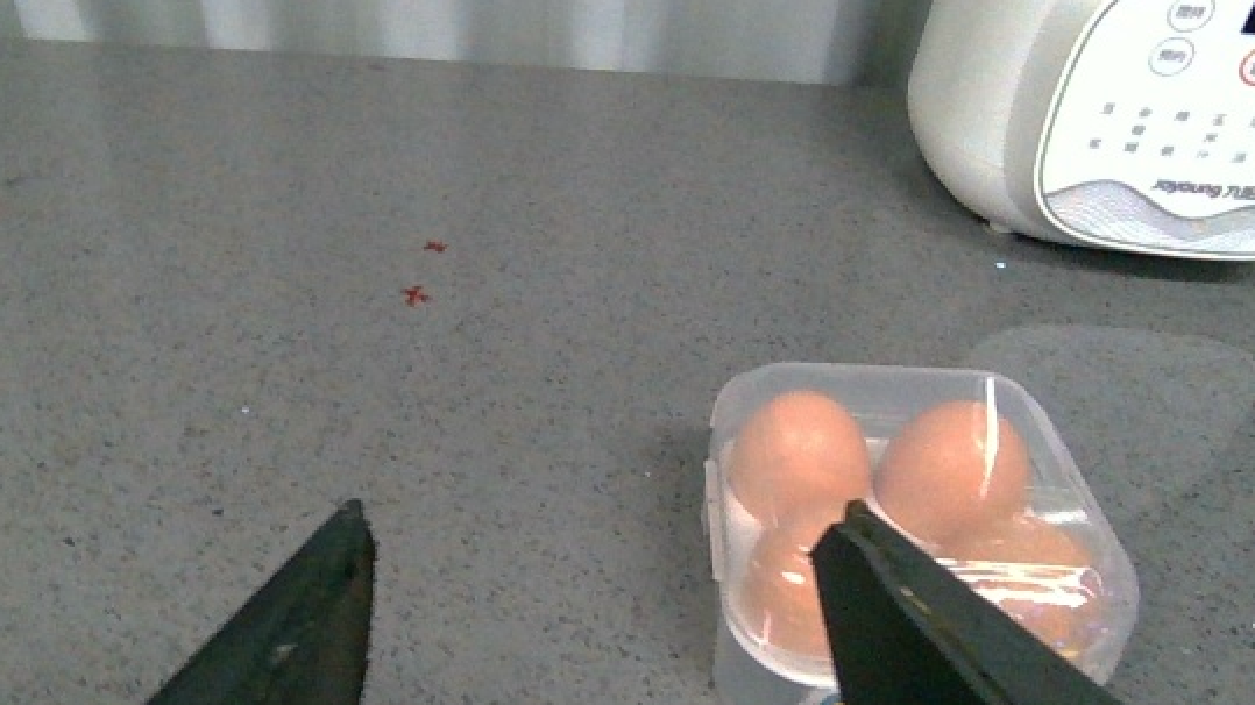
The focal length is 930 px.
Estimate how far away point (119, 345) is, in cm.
39.7
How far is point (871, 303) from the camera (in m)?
0.439
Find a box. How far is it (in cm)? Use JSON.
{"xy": [1067, 587], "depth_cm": 22.0}
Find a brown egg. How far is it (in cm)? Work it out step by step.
Location: (799, 454)
Opposite edges: (730, 470), (862, 439)
Size in pixels = √((862 − 730)² + (470 − 439)²) = 136 px
Actual size ≈ 4.0 cm
Distance from the camera = focal length × actual size / size in pixels = 930 × 4.0 / 136 = 27.4 cm
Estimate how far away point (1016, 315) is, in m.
0.434
